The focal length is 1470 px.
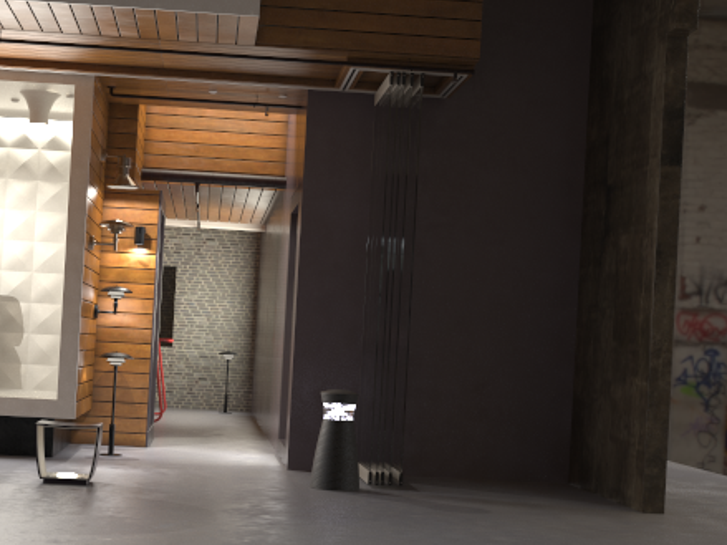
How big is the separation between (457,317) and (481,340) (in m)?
0.26

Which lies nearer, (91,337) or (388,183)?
(388,183)

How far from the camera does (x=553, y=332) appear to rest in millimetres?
11854

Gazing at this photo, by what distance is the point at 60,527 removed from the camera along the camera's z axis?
735 cm

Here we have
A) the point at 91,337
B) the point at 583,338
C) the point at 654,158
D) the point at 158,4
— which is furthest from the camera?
the point at 91,337

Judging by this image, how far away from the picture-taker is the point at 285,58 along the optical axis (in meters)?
10.4

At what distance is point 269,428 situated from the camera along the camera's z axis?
1502 centimetres

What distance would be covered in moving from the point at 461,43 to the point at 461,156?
1.56 metres

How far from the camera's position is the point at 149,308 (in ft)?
42.9

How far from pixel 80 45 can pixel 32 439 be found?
126 inches

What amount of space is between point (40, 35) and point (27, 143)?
9.32ft

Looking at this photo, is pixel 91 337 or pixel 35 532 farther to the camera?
pixel 91 337

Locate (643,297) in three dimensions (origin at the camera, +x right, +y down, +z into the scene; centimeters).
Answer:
(191, 17, 1012)

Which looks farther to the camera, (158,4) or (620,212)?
(620,212)

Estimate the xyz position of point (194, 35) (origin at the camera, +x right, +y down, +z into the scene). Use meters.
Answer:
(-1.16, -1.62, 10.03)

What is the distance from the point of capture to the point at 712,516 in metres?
9.91

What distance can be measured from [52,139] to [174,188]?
2112mm

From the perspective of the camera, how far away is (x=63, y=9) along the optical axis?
9399mm

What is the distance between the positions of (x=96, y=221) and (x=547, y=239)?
149 inches

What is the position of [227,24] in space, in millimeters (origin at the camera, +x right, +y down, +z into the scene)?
(-891, -1622, 9621)

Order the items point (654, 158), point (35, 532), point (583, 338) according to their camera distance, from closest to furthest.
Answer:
point (35, 532) → point (654, 158) → point (583, 338)

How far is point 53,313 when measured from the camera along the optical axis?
509 inches

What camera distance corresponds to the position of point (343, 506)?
9.16 metres
